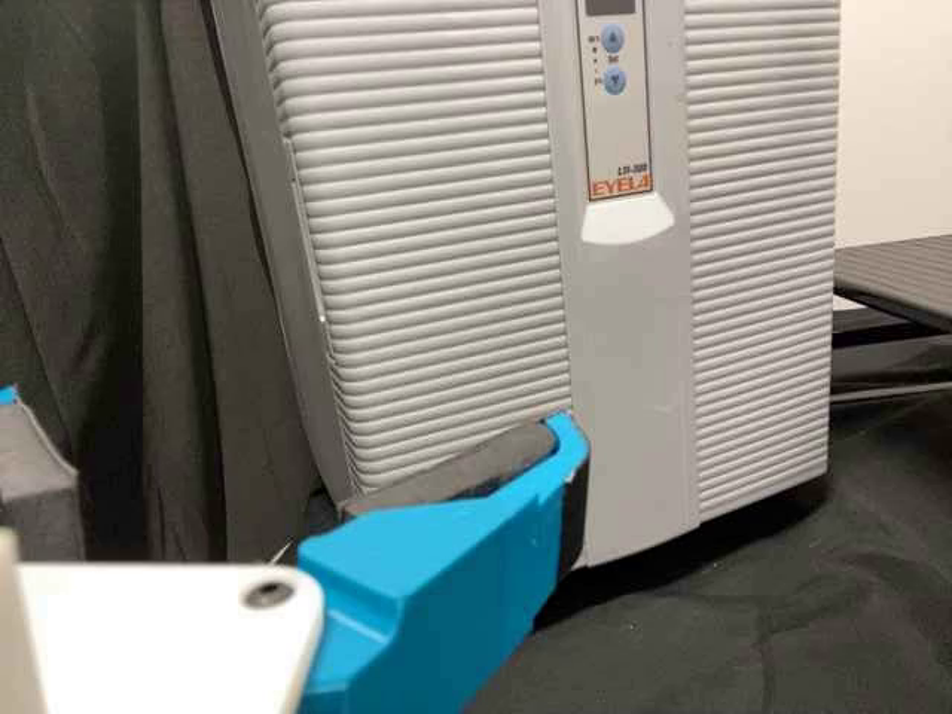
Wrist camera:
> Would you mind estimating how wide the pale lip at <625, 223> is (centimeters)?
2.1 centimeters
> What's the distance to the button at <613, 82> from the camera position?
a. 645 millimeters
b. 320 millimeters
b.
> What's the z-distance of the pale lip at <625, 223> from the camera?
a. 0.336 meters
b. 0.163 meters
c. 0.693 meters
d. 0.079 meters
a.
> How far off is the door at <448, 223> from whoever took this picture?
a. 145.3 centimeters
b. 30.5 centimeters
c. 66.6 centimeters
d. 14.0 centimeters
b.
